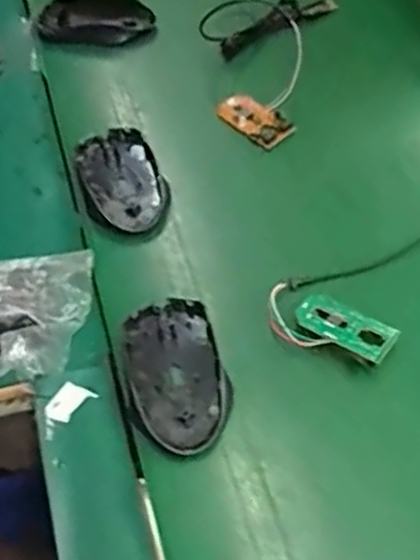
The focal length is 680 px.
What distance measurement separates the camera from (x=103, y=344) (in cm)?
46.9

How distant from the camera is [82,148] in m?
0.593

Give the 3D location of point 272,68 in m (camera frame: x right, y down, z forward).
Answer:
(0.064, -0.213, 0.700)

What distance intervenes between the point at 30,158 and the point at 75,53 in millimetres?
165

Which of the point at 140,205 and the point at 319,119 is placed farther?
the point at 319,119

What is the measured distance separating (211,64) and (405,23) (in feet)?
0.640

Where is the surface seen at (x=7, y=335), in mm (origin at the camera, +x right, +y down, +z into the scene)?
(-136, 38, 468)

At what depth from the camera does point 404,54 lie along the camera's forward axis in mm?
680

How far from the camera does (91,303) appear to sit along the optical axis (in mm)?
484

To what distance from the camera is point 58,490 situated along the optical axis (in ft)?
1.329

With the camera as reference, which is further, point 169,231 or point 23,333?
point 169,231

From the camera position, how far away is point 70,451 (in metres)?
0.424

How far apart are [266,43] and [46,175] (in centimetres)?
27.4

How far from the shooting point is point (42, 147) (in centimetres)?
59.4

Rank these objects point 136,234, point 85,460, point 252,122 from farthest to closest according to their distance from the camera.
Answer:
1. point 252,122
2. point 136,234
3. point 85,460

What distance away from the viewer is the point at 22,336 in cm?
46.7

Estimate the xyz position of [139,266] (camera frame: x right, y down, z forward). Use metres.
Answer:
(-0.052, -0.009, 0.517)

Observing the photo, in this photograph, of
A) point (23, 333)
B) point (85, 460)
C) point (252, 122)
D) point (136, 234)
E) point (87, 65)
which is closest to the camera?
point (85, 460)

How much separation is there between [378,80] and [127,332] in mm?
393

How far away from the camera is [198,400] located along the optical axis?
44.1cm

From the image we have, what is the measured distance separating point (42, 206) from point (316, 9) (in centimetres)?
36.6

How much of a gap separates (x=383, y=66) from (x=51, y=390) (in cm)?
46.8

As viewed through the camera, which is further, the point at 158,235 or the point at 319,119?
the point at 319,119
